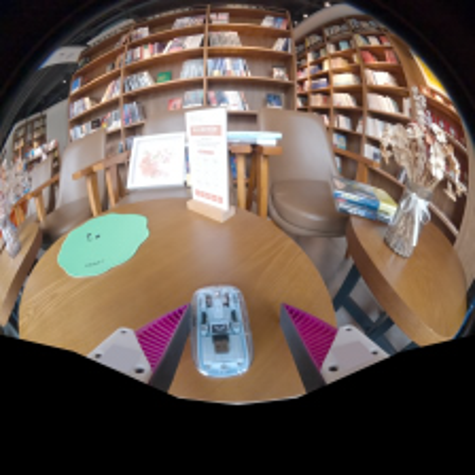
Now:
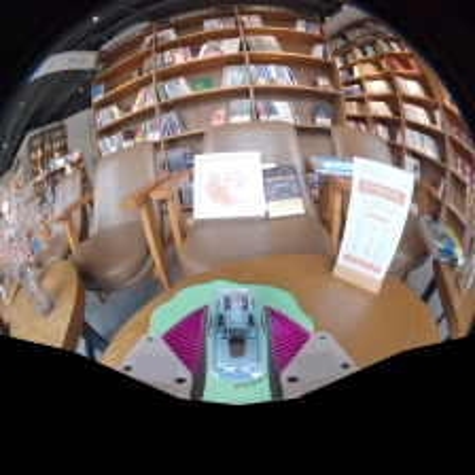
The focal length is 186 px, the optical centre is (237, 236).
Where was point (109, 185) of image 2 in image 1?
[71, 166]
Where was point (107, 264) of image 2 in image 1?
[60, 225]
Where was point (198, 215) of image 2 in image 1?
[130, 185]
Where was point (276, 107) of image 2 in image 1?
[227, 96]
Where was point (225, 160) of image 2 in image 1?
[157, 140]
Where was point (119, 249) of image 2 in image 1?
[71, 214]
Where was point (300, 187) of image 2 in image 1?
hidden
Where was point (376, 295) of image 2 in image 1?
[220, 223]
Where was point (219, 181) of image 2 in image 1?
[150, 158]
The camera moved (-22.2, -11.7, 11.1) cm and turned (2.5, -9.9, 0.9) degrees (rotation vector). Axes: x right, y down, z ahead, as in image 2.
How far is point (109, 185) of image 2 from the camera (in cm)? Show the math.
Same point in image 1: (71, 166)
Lens distortion: too large to triangulate
Depth by eye ≈ 83.4 cm
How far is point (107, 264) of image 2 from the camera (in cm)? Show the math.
Same point in image 1: (60, 225)
Lens distortion: too large to triangulate
Depth by eye ≈ 56.7 cm
